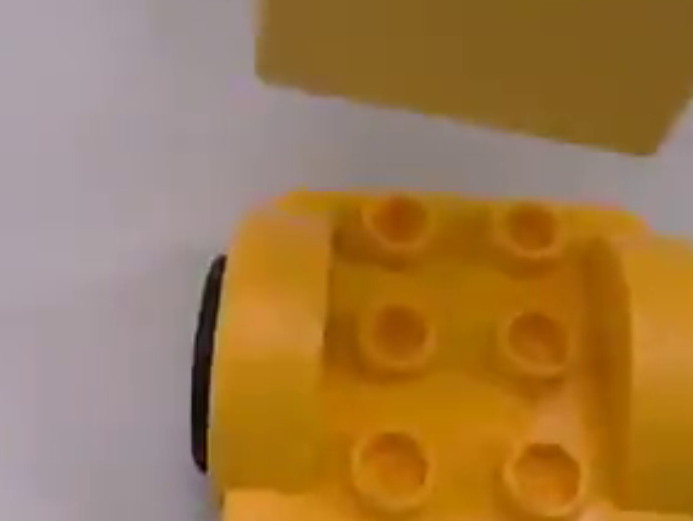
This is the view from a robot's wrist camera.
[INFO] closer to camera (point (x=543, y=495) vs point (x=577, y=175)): Point (x=543, y=495).
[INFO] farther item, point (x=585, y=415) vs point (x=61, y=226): Point (x=61, y=226).
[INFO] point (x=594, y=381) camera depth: 0.107 m.
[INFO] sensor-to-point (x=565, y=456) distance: 0.101 m.
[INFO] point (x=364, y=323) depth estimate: 0.109 m.
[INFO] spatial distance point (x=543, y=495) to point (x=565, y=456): 0.005 m.
